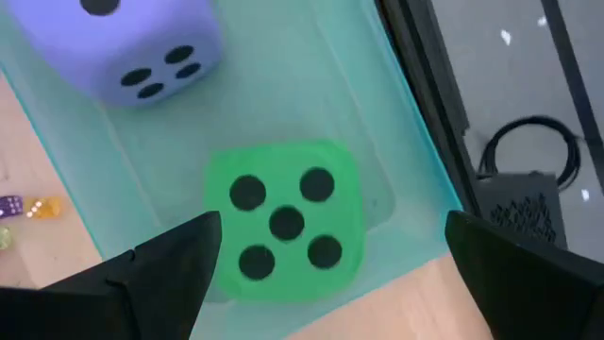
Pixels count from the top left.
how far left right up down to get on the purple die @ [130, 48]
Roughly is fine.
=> 9 cm left / 6 cm up
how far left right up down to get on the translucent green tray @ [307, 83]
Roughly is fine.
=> 1 cm left / 4 cm up
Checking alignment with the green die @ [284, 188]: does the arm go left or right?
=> left
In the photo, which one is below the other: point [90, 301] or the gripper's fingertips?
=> point [90, 301]
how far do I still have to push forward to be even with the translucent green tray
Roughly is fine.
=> ~14 cm
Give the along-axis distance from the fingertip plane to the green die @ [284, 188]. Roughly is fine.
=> ~3 cm
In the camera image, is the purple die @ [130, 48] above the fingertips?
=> yes
